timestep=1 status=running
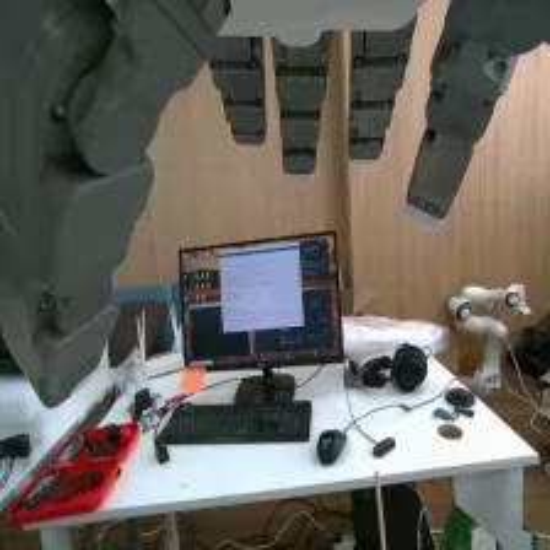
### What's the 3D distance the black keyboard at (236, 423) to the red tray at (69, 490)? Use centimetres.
41.9 cm

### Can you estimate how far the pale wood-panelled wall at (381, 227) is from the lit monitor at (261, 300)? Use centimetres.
The distance is about 172.9 cm.

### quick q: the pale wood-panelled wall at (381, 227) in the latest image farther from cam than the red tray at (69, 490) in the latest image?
Yes

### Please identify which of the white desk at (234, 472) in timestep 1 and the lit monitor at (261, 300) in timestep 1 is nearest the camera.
The white desk is closer to the camera.

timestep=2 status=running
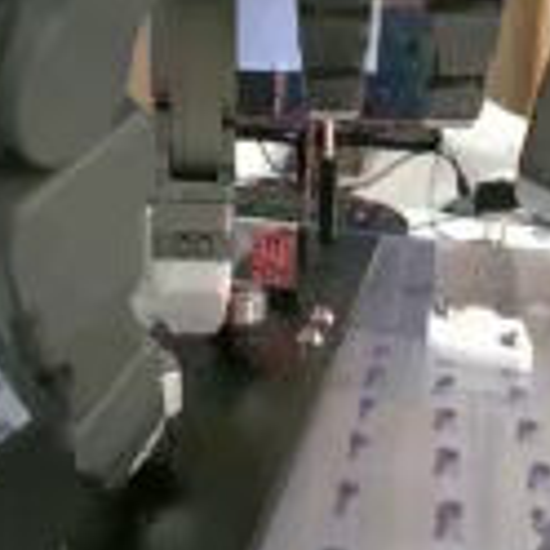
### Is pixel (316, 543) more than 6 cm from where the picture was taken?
Yes

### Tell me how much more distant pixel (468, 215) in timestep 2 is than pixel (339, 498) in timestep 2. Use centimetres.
About 87.9 cm further away.

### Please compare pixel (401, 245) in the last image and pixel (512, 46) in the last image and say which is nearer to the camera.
That's pixel (401, 245) in the last image.

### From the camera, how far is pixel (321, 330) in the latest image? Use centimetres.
It's about 23.2 cm away.

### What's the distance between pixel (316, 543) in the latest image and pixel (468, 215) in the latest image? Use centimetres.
About 95.7 cm, straight-line.

